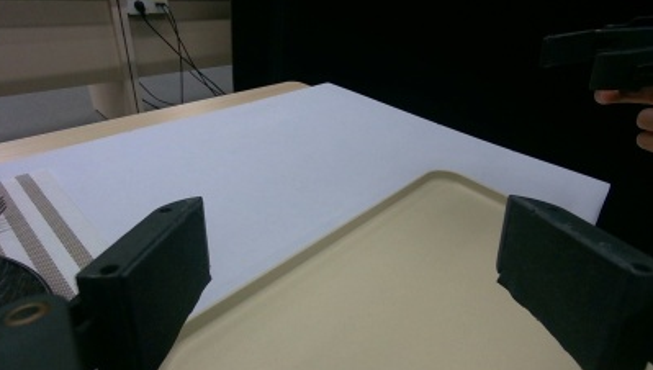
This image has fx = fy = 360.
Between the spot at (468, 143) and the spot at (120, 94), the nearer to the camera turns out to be the spot at (468, 143).
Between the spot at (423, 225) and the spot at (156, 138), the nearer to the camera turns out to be the spot at (423, 225).
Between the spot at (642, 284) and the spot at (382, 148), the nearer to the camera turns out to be the spot at (642, 284).
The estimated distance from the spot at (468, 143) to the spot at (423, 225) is 263 millimeters.
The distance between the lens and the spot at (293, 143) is 507 millimeters.
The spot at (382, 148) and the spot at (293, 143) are 129 millimeters apart.
